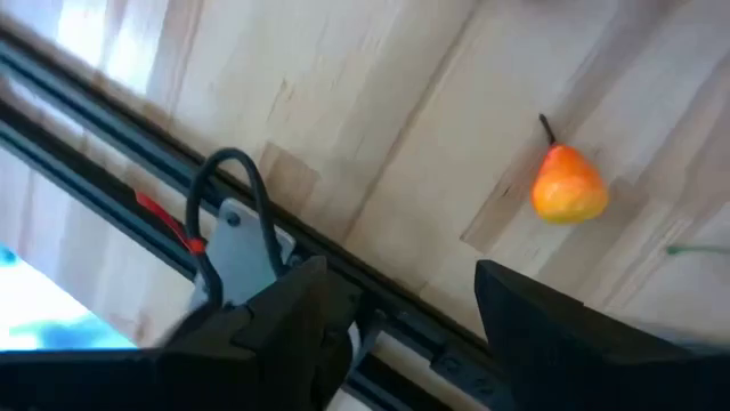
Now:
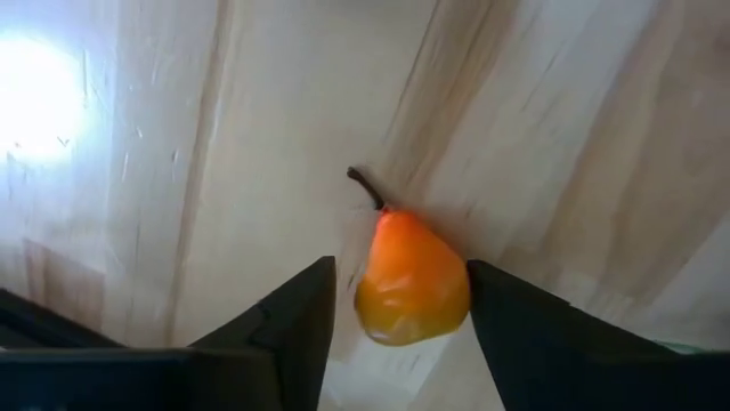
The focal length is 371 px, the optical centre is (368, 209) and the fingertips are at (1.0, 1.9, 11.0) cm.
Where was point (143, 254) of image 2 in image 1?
[359, 157]
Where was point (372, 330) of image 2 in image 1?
[544, 210]
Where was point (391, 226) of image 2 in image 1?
[563, 152]
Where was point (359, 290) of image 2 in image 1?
[533, 189]
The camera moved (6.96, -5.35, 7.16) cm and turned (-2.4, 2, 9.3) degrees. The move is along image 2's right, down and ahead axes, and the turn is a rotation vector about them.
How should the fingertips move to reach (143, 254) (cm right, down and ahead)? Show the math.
Match in image 1: (359, 157)
Lens distortion: small
With the camera's turn undone = (359, 157) rotated by (2.4, -2, -9.3) degrees = (336, 144)
Shift in x = 336 - 143 = 193 px
Pixels from centre = 336 - 368 = -32 px
Depth = (focal length * move right - pixels from centre * move ahead) / shift = (371 * 6.96 - (-32) * 7.16) / 193 = (2582.16 - (-229.12)) / 193 = 2811.28 / 193 = 14.6 cm
Right of the camera = (x - centre x) * depth / focal length = (143 - 368) * 14.6 / 371 = -8.9 cm
Down from the camera = (y - centre y) * depth / focal length = (254 - 209) * 14.6 / 371 = 1.8 cm
From the fingertips = (right, down, depth) - fingertips = (-8.9, 1.8, 14.6) - (1.0, 1.9, 11.0) = (-9.9, -0.1, 3.6) cm
Would closing now pinch that exact spot? no
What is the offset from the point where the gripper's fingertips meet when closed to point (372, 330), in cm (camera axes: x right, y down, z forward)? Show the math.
Match in image 1: (544, 210)
Lens distortion: small
With the camera's turn undone = (544, 210) rotated by (2.4, -2, -9.3) degrees = (525, 168)
Shift in y = 168 - 330 = -162 px
Pixels from centre = 168 - 209 = -41 px
Depth = (focal length * move down - pixels from centre * move ahead) / shift = (371 * (-5.35) - (-41) * 7.16) / (-162) = (-1984.85 - (-293.56)) / (-162) = -1691.29 / (-162) = 10.4 cm
Right of the camera = (x - centre x) * depth / focal length = (372 - 368) * 10.4 / 371 = 0.1 cm
Down from the camera = (y - centre y) * depth / focal length = (330 - 209) * 10.4 / 371 = 3.4 cm
From the fingertips = (right, down, depth) - fingertips = (0.1, 3.4, 10.4) - (1.0, 1.9, 11.0) = (-0.9, 1.5, -0.6) cm
Would closing now pinch that exact spot? maybe
